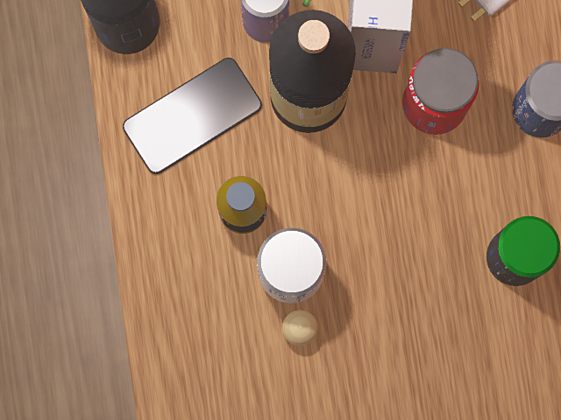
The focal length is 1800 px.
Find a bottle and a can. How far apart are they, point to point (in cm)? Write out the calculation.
Bottle: at (310, 70), depth ≈ 178.5 cm
Can: at (291, 265), depth ≈ 191.8 cm
Gap across the image ≈ 19.9 cm
Depth gap = 191.8 - 178.5 = 13.3 cm
Total distance = √(gap across the image² + depth gap²) = √(19.9² + 13.3²) = 23.9 cm
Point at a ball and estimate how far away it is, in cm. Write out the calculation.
Pixel: (300, 327)
Edges: (282, 327), (317, 327)
Size in pixels = 317 - 282 = 35 px
True size ≈ 3.9 cm
Depth = focal length × true size / size in pixels = 1800 × 3.9 / 35 = 200.6 cm
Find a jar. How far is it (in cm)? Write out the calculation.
Pixel: (440, 91)
Edges: (410, 76), (470, 106)
Size in pixels = √((470 - 410)² + (106 - 76)²) = 67 px
True size ≈ 7.3 cm
Depth = focal length × true size / size in pixels = 1800 × 7.3 / 67 = 196.1 cm
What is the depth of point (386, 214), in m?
2.036
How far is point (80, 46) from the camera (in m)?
2.715
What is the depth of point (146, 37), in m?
2.017
